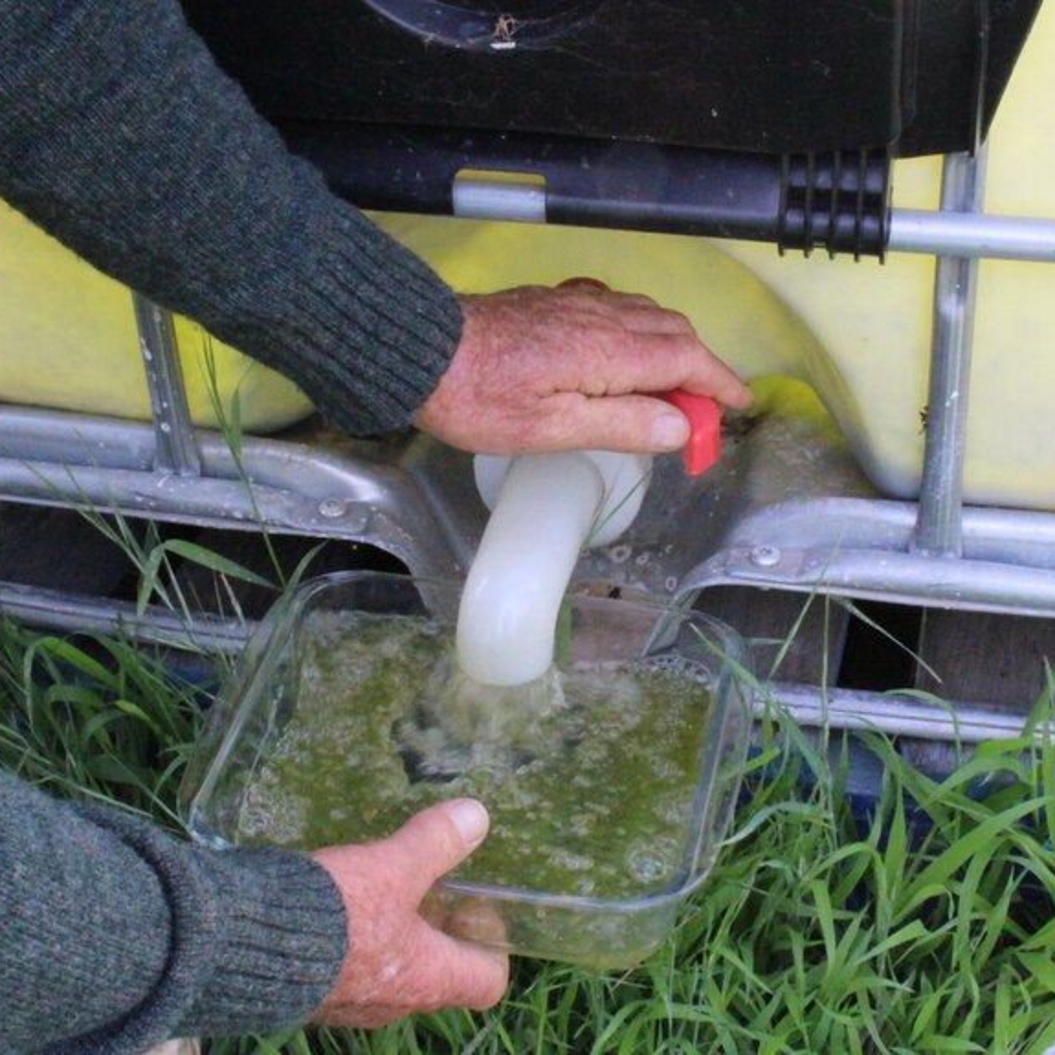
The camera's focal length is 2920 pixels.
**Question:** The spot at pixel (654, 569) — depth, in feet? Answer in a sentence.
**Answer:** The range from the camera to the spot at pixel (654, 569) is 5.3 feet.

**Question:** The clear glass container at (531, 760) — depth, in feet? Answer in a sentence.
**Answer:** The range from the camera to the clear glass container at (531, 760) is 4.9 feet.

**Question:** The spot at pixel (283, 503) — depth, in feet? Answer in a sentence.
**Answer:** The range from the camera to the spot at pixel (283, 503) is 5.2 feet.

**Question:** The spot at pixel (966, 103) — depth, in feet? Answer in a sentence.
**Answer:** The range from the camera to the spot at pixel (966, 103) is 4.4 feet.

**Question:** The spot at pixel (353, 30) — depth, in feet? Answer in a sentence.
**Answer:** The range from the camera to the spot at pixel (353, 30) is 4.5 feet.

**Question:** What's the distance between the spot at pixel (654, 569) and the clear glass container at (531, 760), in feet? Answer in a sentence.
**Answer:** In the real scene, the spot at pixel (654, 569) and the clear glass container at (531, 760) are separated by 0.6 feet, point to point.

